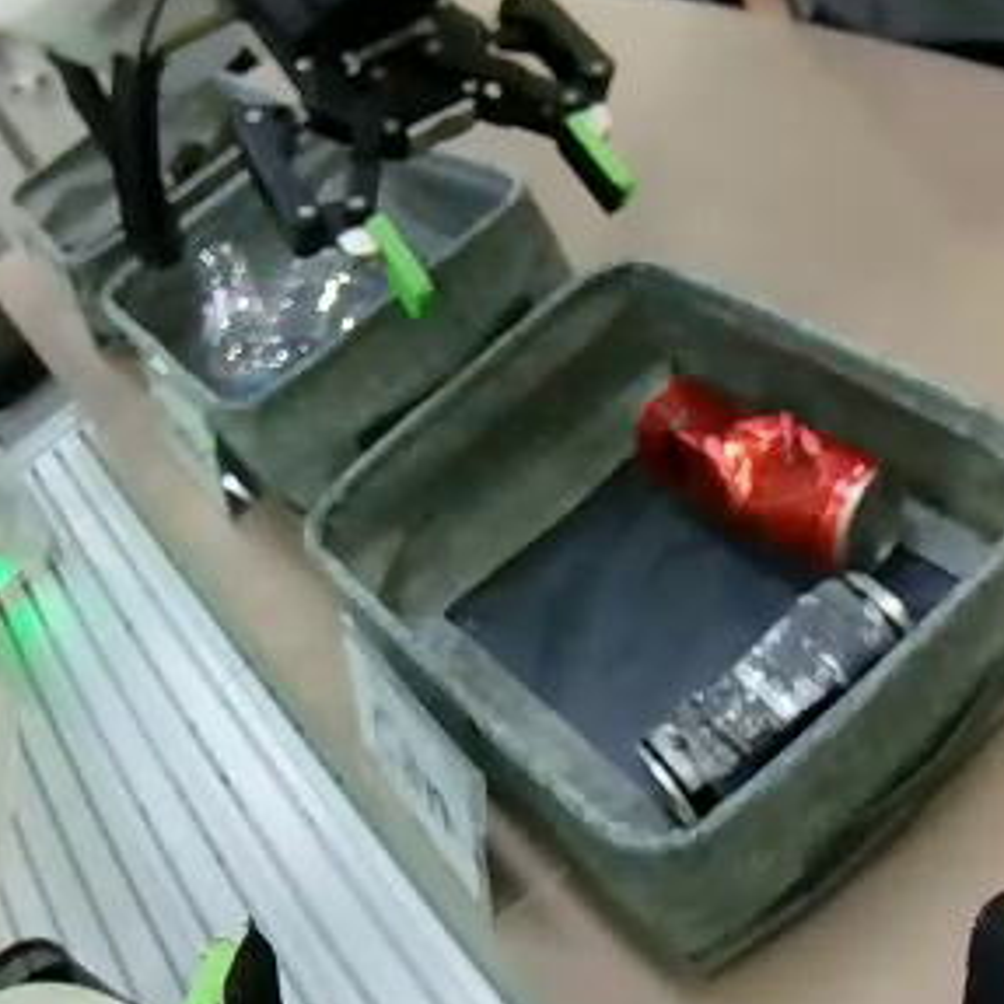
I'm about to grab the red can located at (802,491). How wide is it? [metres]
about 0.06 m

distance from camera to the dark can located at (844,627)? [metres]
about 0.46 m

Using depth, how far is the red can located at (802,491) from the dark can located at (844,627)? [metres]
about 0.08 m

